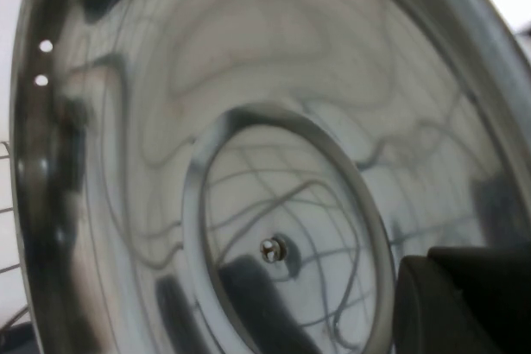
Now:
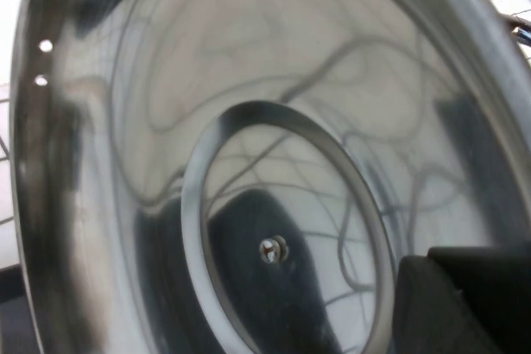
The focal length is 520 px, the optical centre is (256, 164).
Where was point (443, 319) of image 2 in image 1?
on the gripper
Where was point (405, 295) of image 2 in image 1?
on the gripper
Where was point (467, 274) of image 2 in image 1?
on the gripper
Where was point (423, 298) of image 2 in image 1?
on the gripper
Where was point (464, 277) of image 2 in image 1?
on the gripper
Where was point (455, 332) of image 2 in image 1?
on the gripper
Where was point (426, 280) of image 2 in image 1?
on the gripper
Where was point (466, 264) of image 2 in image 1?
on the gripper
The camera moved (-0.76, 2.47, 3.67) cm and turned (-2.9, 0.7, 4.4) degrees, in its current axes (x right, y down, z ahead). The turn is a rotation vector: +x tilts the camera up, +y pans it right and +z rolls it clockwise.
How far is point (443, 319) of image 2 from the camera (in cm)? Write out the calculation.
Match in image 1: it moves with the camera, so can't triangulate
Depth ≈ 8.3 cm
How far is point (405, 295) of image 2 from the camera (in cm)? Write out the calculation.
Match in image 1: it moves with the camera, so can't triangulate
Depth ≈ 10.2 cm
